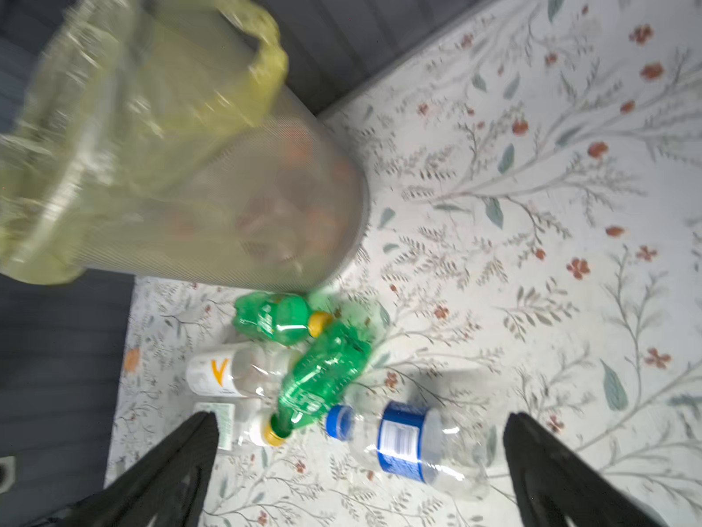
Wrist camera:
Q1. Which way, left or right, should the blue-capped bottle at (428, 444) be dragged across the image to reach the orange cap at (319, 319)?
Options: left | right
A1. left

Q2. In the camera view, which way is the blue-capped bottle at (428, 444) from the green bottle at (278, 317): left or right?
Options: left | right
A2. right

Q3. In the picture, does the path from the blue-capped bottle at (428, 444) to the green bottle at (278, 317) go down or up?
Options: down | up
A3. up

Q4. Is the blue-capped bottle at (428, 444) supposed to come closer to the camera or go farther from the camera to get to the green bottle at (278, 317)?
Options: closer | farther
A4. farther

